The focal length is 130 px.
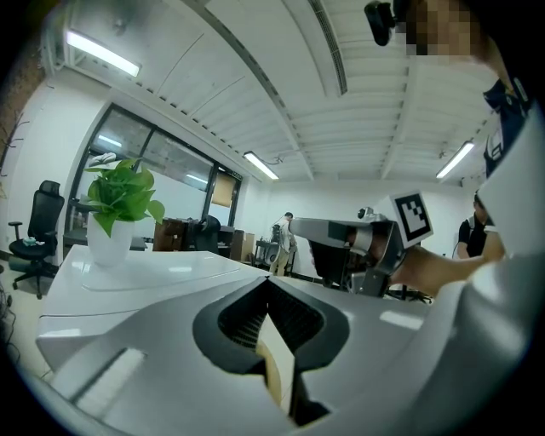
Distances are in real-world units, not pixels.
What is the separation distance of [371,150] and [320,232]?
3071mm

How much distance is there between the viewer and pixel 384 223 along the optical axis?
11.5 cm

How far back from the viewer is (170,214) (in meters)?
2.17

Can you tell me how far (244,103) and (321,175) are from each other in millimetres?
2626

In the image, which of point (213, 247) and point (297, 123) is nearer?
point (213, 247)

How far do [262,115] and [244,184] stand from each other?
6.732 feet

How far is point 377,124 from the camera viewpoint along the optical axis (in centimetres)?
143.9

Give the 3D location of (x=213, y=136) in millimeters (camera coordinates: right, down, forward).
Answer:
(-1236, -1713, 2361)

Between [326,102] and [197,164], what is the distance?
9.038 feet

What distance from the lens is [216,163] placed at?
2952 millimetres

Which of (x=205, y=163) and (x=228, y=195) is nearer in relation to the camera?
(x=205, y=163)

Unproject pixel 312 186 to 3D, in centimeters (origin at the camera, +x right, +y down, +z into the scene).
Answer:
(116.0, -82.5, 342.7)

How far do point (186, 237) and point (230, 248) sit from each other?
2.521 feet

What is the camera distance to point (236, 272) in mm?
307

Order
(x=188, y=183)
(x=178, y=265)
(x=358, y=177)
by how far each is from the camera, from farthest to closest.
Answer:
(x=358, y=177)
(x=188, y=183)
(x=178, y=265)

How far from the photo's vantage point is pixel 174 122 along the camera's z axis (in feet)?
5.44

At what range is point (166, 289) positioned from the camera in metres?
0.15

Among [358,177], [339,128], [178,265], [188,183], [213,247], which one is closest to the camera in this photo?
[178,265]

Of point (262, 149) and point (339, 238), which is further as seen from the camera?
point (262, 149)

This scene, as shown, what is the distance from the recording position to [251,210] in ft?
12.02

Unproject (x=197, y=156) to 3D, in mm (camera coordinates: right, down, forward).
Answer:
(-1667, -1362, 2515)

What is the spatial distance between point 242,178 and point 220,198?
945 millimetres

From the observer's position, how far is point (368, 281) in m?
0.12
